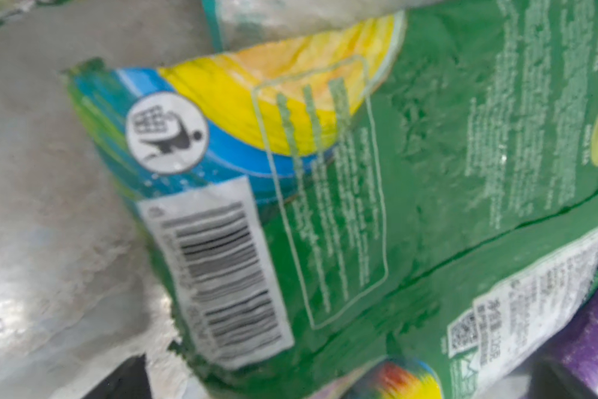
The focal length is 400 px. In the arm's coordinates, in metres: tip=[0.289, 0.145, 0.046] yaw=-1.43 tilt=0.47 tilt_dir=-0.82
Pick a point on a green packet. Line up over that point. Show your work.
Green packet: pixel (381, 185)
Going straight down, the gripper lands at: (336, 381)
Error right in the picture ≈ 0.006 m
Error up in the picture ≈ 0.046 m
Picture right, in the arm's axes = (cos(yaw), sin(yaw)) = (cos(-1.43), sin(-1.43)) = (0.140, -0.990)
Picture up, in the arm's axes = (-sin(yaw), cos(yaw)) = (0.990, 0.140)
Move = error right × picture right + error up × picture up = 0.006 × (0.140, -0.990) + 0.046 × (0.990, 0.140) = (0.046, 0.001) m
Target = tip + move = (0.289, 0.145) + (0.046, 0.001) = (0.335, 0.146) m
Length of the move = √(0.046² + 0.001²) = 0.046 m
Lined up already (within 0.02 m)? 0.046 ≥ 0.02, so no
